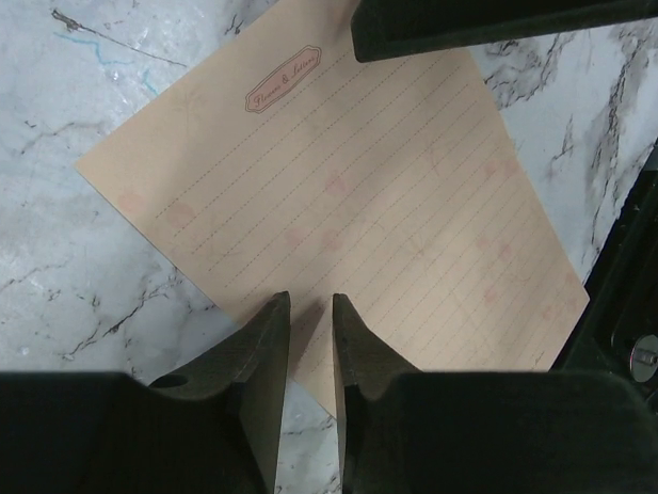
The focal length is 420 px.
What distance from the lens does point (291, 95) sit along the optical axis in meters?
0.149

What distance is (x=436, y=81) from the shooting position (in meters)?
0.175

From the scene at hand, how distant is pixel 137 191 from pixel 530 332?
7.61 inches

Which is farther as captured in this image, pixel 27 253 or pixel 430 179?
pixel 430 179

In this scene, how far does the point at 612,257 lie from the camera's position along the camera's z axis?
236 millimetres

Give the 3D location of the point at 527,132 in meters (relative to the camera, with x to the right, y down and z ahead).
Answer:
(0.095, -0.055, 0.200)

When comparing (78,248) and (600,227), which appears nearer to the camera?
(78,248)

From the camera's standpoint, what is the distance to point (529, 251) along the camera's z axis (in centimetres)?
20.8

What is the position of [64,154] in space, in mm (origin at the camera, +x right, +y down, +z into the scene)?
(-78, -27, 122)

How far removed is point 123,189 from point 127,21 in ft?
0.165

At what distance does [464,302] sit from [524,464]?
0.169 m

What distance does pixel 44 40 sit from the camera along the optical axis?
0.384 ft

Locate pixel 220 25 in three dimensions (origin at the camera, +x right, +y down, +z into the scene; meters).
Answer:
(-0.036, -0.073, 0.137)

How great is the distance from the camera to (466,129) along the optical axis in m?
0.184

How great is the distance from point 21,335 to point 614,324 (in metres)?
0.279

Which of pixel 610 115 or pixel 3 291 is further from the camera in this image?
pixel 610 115

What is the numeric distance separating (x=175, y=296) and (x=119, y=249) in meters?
0.023

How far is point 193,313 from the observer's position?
14.1 cm

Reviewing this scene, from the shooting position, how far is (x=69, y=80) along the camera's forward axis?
0.121 m

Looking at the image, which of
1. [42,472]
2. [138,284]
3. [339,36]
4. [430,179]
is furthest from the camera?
[430,179]

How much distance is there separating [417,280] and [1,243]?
5.73 inches

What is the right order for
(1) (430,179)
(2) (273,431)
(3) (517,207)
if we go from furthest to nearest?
(3) (517,207) → (1) (430,179) → (2) (273,431)

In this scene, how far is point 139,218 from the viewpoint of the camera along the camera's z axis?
0.431 ft
